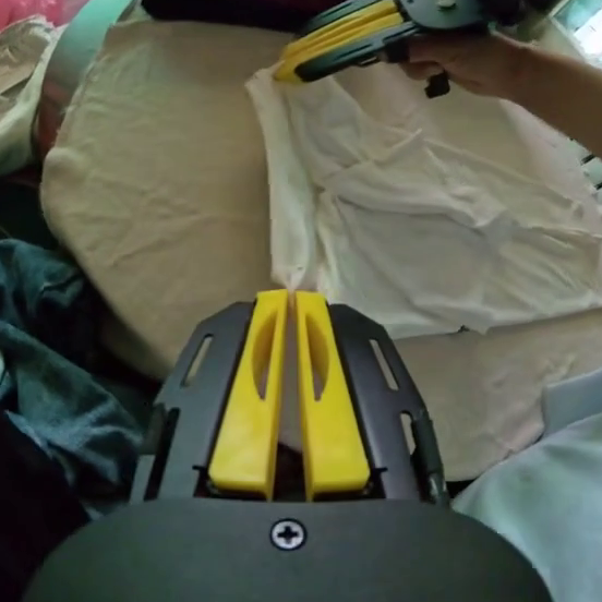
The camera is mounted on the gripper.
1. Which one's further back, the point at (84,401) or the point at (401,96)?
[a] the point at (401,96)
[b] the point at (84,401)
a
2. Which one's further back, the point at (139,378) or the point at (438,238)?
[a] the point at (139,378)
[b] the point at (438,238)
b
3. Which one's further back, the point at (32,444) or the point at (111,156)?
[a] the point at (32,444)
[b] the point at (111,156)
b
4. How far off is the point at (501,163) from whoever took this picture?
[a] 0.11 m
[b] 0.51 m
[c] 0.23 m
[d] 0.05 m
b
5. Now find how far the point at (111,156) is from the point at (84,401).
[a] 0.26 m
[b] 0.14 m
a
